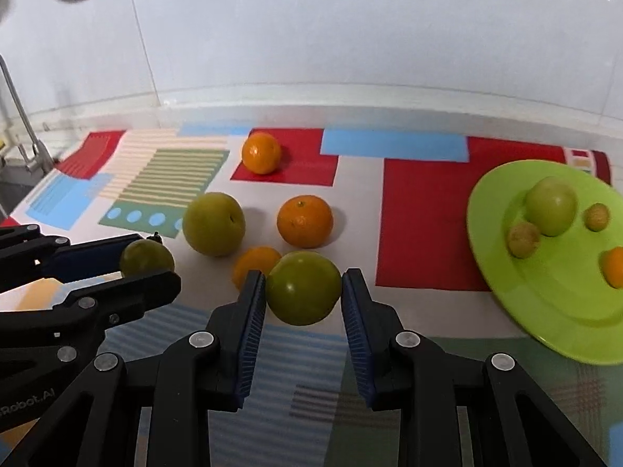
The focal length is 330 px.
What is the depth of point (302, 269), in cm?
11.2
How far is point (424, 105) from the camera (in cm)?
32.2
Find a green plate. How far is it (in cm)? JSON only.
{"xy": [556, 293], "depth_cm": 17.7}
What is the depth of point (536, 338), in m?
0.14
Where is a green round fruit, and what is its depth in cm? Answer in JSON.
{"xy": [305, 283], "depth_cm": 10.9}
